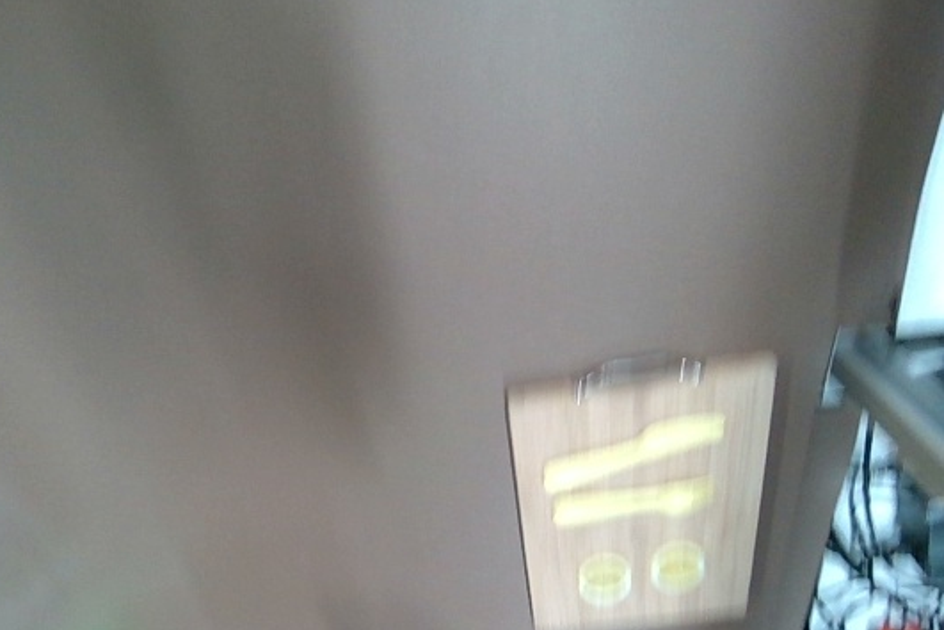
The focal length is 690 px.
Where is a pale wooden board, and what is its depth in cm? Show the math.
Position in the image: (550, 426)
Opposite edges: (520, 510), (762, 483)
Size in the image = √((762 - 520)² + (510 - 483)²) = 244 px
True size ≈ 24.2 cm
Depth = focal length · true size / size in the image = 690 · 24.2 / 244 = 68.4 cm
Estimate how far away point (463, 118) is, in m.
0.514
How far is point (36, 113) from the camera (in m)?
0.529
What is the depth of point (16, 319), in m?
0.634
